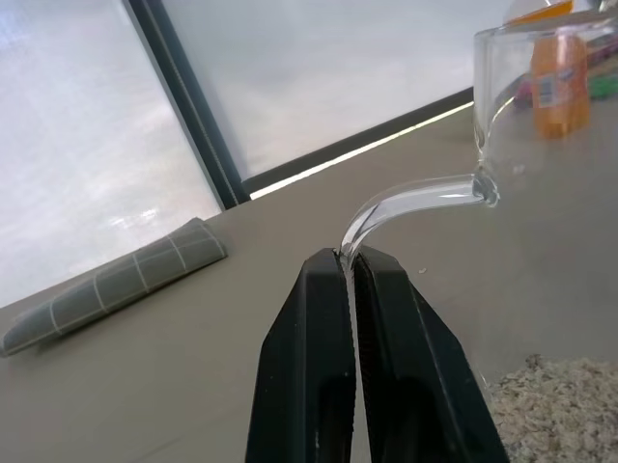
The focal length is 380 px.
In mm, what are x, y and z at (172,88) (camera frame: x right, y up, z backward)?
(-239, 256, -658)

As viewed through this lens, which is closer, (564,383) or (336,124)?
(564,383)

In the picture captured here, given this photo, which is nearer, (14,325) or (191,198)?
(14,325)

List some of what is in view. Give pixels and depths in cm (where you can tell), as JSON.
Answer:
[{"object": "oatmeal", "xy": [560, 405], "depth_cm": 13.7}, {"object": "glass mug", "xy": [540, 87]}]

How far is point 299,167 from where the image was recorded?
73.7cm

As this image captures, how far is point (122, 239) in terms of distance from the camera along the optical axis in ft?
2.272

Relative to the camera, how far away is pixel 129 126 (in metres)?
0.659

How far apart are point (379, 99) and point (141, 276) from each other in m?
0.572

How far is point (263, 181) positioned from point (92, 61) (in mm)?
344

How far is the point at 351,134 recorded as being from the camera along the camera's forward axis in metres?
0.749

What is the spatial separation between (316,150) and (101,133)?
0.381m

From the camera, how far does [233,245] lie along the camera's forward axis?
16.17 inches

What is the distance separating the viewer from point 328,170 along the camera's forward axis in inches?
21.87

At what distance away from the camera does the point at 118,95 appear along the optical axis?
2.106 ft

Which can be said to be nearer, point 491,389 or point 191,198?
point 491,389

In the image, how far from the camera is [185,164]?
2.305ft

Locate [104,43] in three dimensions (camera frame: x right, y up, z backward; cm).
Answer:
(-33.7, 31.4, -61.6)

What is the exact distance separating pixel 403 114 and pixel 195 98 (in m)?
0.397
